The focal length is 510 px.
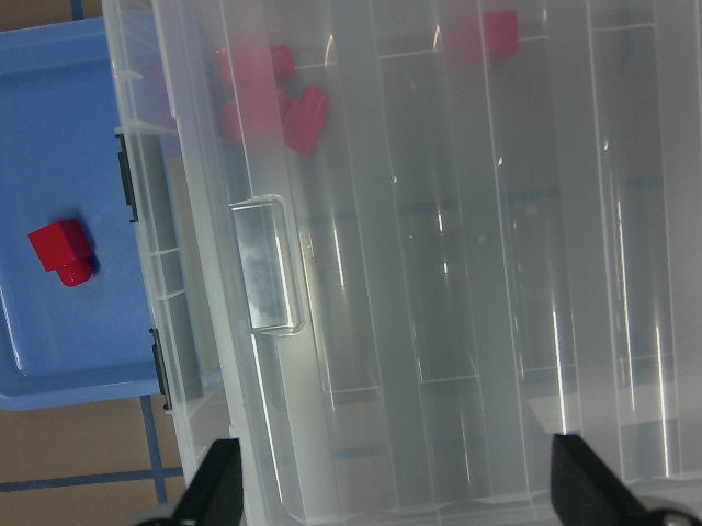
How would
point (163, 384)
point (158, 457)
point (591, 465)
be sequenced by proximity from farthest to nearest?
point (158, 457), point (163, 384), point (591, 465)

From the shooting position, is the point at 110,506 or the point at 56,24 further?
the point at 110,506

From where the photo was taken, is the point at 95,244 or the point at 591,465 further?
the point at 95,244

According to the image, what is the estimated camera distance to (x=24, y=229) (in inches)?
18.25

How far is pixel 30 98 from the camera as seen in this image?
1.450 feet

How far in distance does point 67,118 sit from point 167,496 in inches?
14.28

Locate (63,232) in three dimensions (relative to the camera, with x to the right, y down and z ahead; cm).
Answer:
(-25.7, -2.5, 44.3)

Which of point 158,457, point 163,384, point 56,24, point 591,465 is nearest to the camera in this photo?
point 591,465

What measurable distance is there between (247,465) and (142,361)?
0.202 m

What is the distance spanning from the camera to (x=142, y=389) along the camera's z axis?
465 millimetres

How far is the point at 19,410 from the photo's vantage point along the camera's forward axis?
48.2cm

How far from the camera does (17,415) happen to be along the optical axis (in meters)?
0.483

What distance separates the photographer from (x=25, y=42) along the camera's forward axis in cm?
42.4

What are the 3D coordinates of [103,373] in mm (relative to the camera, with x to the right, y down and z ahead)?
(-239, 104, 478)

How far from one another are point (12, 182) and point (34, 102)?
0.243ft

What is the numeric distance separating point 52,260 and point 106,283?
0.049m

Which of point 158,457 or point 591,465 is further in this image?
point 158,457

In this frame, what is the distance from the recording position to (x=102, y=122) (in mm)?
446

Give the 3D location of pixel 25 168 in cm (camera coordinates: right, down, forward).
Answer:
(-29.6, -8.3, 45.4)

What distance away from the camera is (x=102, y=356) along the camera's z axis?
1.587 feet

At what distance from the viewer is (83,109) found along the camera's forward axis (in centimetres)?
44.4

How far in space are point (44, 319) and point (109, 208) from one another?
0.408 ft

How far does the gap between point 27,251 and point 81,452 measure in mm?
196
